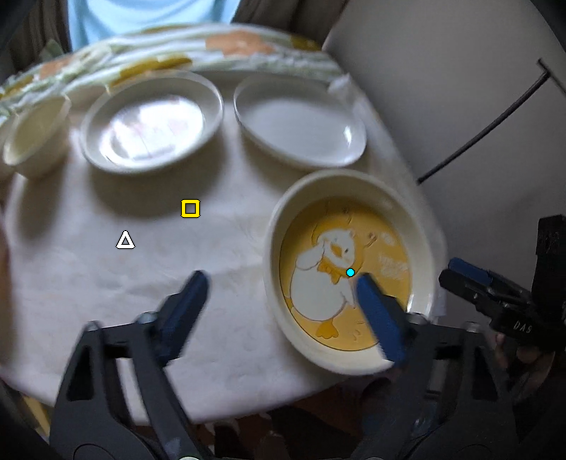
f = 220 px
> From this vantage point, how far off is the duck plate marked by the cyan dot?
Approximately 7.6 in.
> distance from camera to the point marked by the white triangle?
Approximately 6.2 in.
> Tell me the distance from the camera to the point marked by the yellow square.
Approximately 7.5 in.
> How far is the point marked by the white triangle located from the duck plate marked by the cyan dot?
Approximately 8.3 in.
